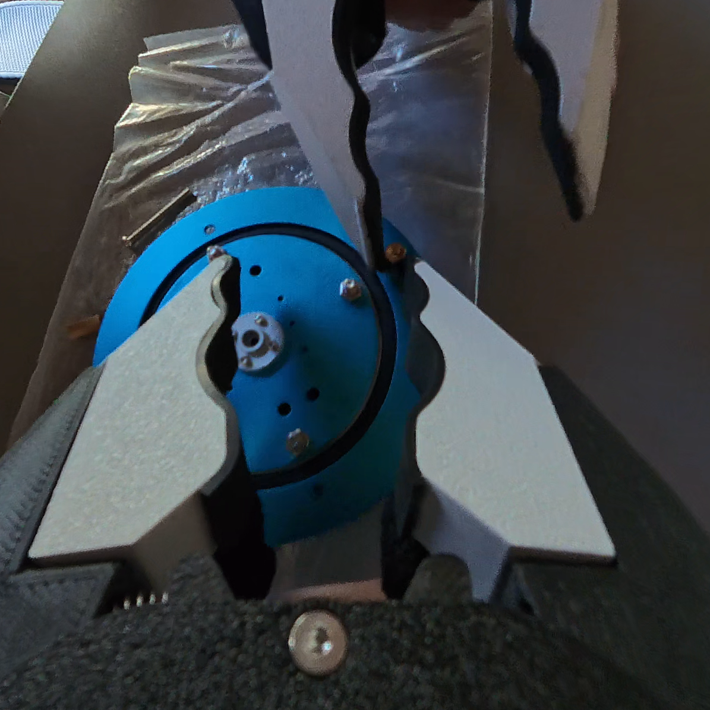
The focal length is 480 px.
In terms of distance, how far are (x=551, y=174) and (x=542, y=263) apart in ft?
0.12

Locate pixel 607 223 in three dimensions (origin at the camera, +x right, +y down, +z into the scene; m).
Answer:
(0.091, -0.050, 0.175)

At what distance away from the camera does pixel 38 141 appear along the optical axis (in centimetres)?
23.1

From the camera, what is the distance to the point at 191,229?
17.2 cm

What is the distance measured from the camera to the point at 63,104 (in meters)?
0.23

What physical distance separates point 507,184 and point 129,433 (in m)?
0.17

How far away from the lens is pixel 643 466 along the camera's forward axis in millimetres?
77

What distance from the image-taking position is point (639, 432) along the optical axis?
15.7 cm

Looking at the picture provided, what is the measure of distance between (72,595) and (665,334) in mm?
175

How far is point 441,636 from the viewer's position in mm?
54

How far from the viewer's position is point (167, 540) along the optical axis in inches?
2.59

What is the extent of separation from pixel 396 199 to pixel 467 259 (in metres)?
0.04

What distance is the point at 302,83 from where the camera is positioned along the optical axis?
0.408ft

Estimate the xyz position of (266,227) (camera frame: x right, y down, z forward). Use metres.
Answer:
(-0.033, -0.048, 0.169)

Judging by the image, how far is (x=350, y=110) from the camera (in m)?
0.12

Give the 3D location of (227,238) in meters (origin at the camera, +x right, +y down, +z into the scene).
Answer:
(-0.048, -0.045, 0.170)
